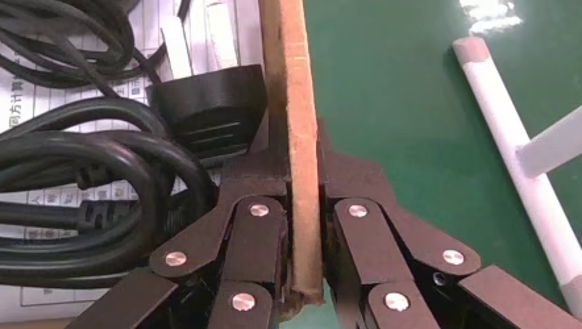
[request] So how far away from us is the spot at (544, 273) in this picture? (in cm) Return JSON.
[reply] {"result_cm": 91.1}
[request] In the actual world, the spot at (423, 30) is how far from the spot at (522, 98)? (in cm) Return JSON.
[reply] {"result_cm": 20.6}
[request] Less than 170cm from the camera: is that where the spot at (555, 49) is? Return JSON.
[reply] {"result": true}
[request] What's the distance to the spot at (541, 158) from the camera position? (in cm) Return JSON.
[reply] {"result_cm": 87.1}
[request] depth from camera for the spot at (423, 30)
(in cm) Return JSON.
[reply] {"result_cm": 102.0}
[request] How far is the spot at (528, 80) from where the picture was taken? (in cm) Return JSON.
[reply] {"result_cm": 102.0}
